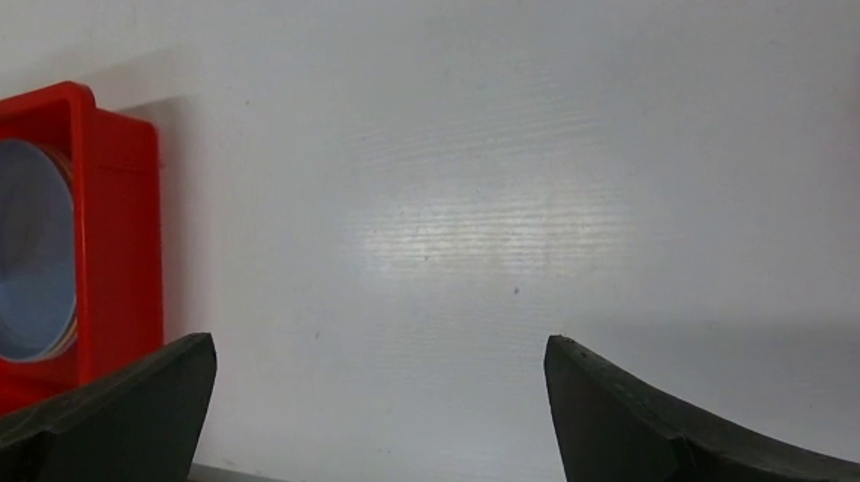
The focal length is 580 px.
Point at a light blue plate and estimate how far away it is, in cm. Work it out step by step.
Position in the image: (19, 289)
Endpoints: (17, 141), (17, 361)
Apparent size = 361 - 141 = 220 px
True size ~ 19.5 cm
Distance from the camera = focal length * true size / apparent size = 580 * 19.5 / 220 = 51.4 cm
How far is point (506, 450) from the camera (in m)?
0.33
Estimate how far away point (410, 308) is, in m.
0.36
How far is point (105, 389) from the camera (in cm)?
10.1
